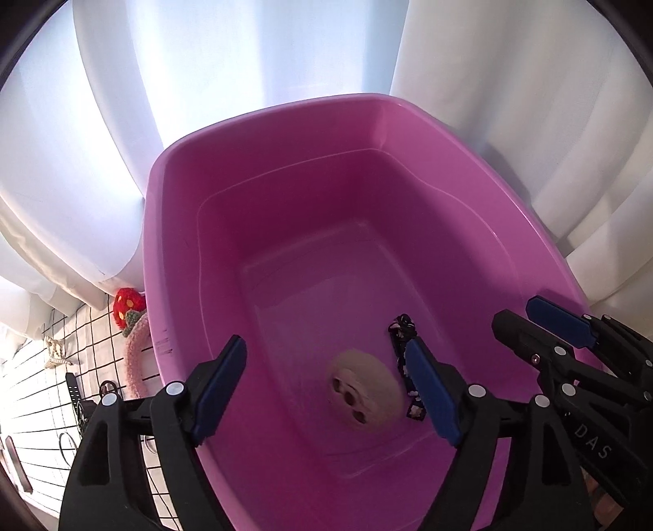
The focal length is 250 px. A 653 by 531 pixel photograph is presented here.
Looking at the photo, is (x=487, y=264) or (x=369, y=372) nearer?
(x=487, y=264)

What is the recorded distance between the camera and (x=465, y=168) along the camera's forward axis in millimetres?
181

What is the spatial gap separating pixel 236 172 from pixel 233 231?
0.077 m

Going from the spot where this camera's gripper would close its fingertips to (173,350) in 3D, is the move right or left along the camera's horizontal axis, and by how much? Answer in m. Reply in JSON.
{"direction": "left", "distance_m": 0.066}

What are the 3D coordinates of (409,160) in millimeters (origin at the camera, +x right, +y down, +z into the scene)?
(88, -119, 235)

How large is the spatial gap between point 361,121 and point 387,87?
61 millimetres

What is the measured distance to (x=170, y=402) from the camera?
6.1 centimetres

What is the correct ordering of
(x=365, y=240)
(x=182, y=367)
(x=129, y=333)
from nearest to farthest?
(x=182, y=367), (x=129, y=333), (x=365, y=240)

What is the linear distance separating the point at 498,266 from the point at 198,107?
332mm

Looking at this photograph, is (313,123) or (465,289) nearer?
(313,123)

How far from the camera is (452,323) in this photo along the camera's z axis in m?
0.269

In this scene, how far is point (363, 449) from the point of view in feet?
0.735

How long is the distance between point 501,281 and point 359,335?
0.168 m

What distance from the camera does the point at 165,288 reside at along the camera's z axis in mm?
105

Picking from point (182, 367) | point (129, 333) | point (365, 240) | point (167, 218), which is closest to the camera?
point (182, 367)

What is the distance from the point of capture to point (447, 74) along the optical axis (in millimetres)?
153

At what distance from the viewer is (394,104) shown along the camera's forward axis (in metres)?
0.206

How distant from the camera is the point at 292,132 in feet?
0.676

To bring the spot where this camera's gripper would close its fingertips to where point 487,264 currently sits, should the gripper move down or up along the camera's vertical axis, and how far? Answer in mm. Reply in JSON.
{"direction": "up", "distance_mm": 43}

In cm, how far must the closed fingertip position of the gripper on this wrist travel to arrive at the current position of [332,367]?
15.2

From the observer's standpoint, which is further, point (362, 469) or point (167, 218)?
point (362, 469)

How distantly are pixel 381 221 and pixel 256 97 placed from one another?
22.3cm

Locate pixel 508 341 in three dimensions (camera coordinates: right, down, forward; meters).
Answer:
(0.099, 0.037, 0.106)

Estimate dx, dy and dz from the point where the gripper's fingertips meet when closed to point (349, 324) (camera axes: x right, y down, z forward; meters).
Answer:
(0.027, 0.025, 0.159)

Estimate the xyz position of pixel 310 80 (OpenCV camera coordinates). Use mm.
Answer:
(-15, -187, 191)

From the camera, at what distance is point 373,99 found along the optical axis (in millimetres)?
205

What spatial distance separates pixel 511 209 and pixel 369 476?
0.968 feet
